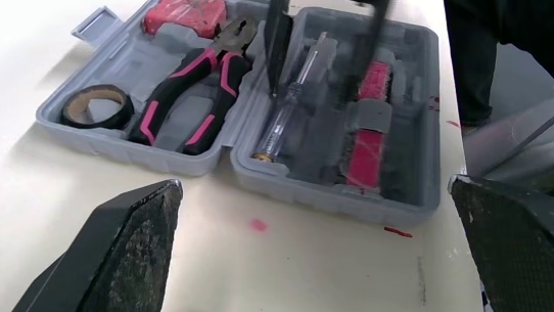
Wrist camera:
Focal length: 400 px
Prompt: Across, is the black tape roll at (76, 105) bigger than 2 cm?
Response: yes

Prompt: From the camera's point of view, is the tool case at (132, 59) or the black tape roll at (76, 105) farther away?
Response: the tool case

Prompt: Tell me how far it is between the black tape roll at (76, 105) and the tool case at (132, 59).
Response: 2.5 in

